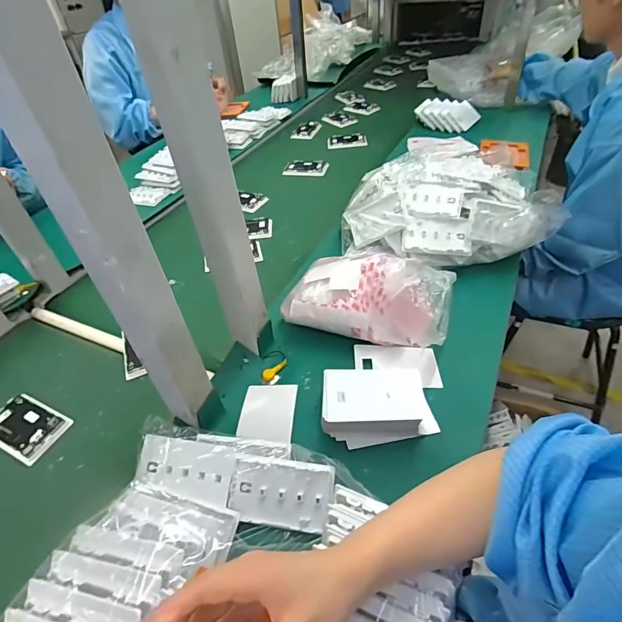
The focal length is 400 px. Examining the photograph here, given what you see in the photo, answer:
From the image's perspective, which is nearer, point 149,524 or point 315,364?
point 149,524

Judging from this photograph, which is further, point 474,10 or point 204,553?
point 474,10

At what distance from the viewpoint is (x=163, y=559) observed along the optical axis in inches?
13.63

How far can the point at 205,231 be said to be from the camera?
0.409 meters

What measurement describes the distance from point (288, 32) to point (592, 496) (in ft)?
4.163

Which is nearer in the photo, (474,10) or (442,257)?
(442,257)

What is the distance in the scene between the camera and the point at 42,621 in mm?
319

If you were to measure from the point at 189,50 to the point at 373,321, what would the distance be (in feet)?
1.151

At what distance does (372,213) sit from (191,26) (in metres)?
0.395

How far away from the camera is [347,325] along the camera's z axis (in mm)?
517

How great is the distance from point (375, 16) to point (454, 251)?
1.073 metres

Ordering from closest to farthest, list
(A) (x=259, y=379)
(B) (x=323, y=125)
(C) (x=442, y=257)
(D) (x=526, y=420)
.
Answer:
1. (A) (x=259, y=379)
2. (C) (x=442, y=257)
3. (D) (x=526, y=420)
4. (B) (x=323, y=125)

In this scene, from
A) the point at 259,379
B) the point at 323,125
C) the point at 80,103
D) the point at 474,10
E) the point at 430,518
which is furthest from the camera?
the point at 474,10

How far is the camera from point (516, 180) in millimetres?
685

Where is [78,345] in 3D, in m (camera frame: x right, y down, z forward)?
(-0.355, 0.053, 0.613)

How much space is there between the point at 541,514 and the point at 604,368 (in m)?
0.830

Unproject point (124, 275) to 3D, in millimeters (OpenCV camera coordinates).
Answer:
(-147, -28, 316)

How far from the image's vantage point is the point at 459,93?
947 millimetres

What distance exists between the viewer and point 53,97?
0.231 metres

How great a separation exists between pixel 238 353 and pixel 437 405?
0.264m

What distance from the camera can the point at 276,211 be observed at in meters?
0.818

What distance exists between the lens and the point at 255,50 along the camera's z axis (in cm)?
121.2

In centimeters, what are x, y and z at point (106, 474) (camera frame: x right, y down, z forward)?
(-23.9, 19.2, 46.9)
